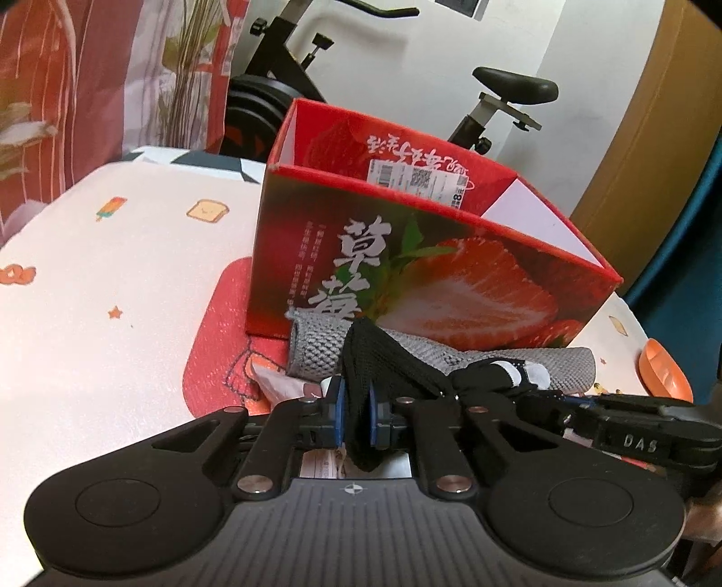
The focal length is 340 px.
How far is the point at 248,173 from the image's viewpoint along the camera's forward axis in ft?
1.41

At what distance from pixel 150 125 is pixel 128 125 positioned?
66 mm

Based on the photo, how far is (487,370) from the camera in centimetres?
21.1

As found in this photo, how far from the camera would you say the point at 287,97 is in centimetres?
73.5

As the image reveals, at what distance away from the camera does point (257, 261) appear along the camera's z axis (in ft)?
0.62

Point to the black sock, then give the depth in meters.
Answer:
[397,366], 0.149 meters

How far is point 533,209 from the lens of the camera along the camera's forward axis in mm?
352

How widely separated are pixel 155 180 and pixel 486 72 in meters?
0.82

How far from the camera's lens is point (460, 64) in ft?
2.88

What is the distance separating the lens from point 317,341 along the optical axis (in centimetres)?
18.1

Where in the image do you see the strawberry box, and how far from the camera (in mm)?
(451, 271), 206 mm

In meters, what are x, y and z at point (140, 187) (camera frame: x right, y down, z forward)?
(-0.256, -0.139, 0.327)

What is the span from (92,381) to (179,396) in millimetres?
62

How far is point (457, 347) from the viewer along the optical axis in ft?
0.86

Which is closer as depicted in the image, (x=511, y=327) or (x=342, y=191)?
(x=342, y=191)

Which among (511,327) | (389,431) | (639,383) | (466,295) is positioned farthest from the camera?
(639,383)

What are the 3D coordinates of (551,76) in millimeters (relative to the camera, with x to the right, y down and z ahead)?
(648, -750, 777)

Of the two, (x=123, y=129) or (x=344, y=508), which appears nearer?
(x=344, y=508)

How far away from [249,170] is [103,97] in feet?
0.80
